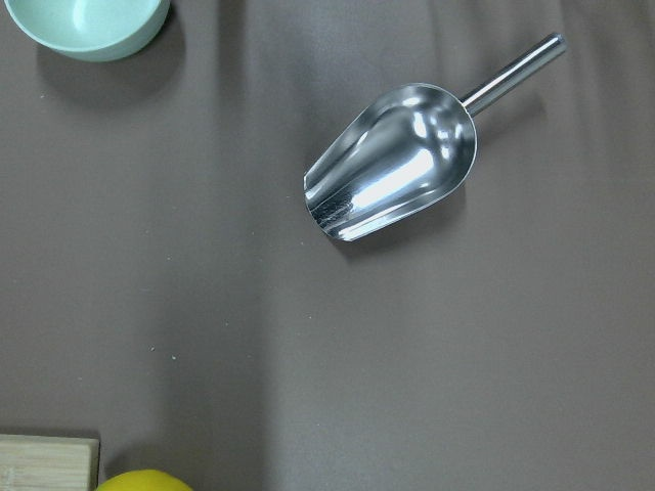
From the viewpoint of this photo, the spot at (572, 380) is 38.4 centimetres away.
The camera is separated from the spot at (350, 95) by 41.8 centimetres.
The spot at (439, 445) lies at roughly 37.9 centimetres from the camera.
